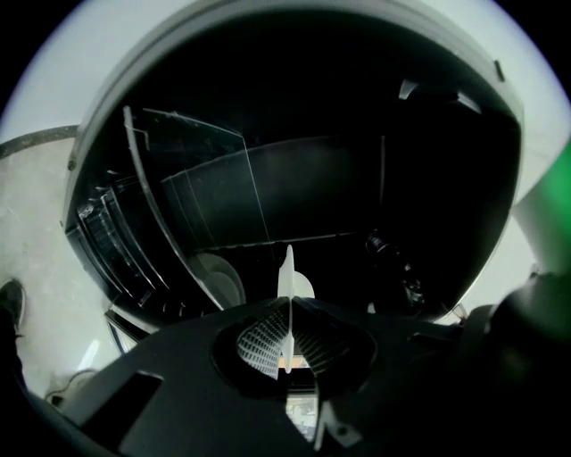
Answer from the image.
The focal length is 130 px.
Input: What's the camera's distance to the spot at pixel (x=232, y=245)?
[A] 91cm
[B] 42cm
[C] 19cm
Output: B
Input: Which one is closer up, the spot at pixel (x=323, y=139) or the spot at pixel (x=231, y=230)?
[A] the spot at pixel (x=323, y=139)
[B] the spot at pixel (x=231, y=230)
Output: A
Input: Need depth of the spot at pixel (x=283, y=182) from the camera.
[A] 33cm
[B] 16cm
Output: A
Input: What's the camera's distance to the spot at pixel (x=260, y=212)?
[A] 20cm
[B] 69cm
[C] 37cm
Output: C
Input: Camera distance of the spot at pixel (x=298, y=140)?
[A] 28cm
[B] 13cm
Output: A
